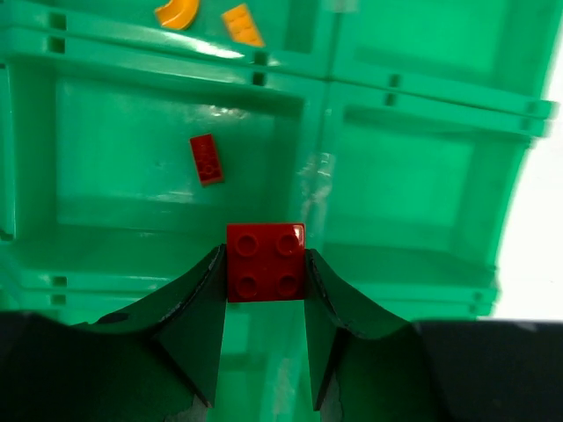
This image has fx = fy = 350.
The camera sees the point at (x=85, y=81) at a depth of 218 millimetres.
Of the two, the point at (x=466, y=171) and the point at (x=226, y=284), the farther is the point at (x=466, y=171).
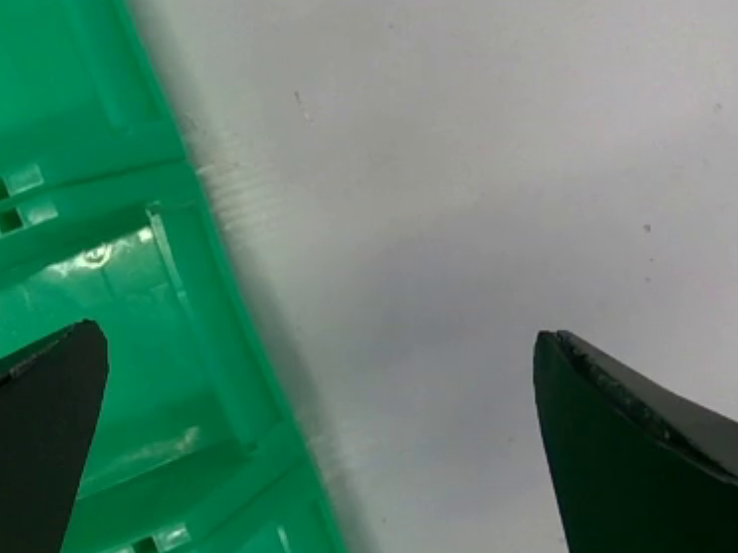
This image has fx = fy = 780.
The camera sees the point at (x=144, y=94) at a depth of 280 millimetres.
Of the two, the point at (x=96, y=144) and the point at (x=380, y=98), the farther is the point at (x=380, y=98).
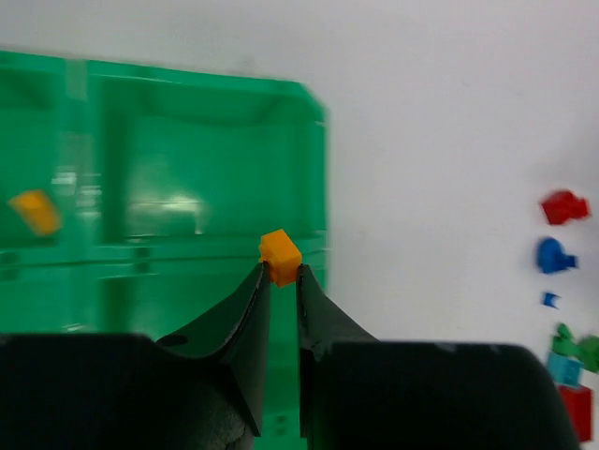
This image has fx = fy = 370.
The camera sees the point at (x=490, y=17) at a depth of 409 millimetres.
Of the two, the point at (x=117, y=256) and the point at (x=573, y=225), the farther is the point at (x=573, y=225).
